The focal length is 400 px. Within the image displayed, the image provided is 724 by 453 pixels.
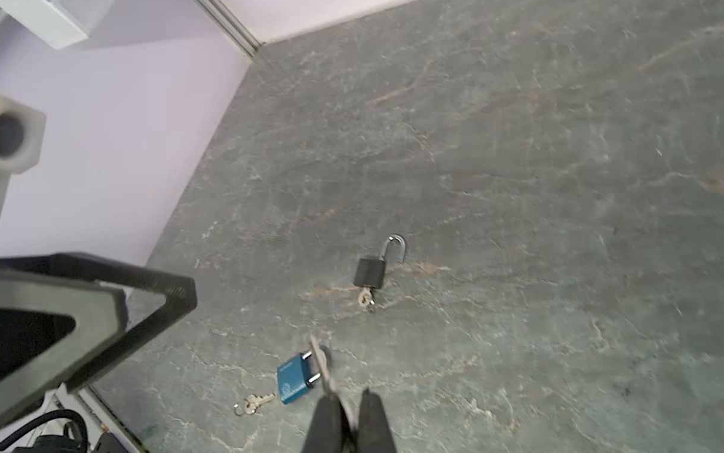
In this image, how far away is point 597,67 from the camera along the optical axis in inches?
16.09

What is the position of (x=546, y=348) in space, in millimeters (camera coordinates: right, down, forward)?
(146, 89, 335)

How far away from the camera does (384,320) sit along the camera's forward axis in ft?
1.390

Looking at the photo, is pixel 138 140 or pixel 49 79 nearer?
pixel 49 79

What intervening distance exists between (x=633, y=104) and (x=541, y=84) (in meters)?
0.092

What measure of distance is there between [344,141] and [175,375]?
38.9 cm

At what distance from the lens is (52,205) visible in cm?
66.5

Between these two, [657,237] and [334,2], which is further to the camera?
[334,2]

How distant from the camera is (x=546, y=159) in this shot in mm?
398

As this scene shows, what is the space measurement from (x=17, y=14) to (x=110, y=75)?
0.163m

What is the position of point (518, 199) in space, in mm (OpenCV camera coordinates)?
(152, -26, 398)

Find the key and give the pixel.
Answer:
(321, 366)

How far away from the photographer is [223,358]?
20.82 inches

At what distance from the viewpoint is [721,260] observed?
0.298 m

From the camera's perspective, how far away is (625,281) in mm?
324

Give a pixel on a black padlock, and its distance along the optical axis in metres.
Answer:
[371,272], 0.447 metres

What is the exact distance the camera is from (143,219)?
77.4cm

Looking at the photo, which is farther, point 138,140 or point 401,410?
point 138,140

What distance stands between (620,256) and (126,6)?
877 mm
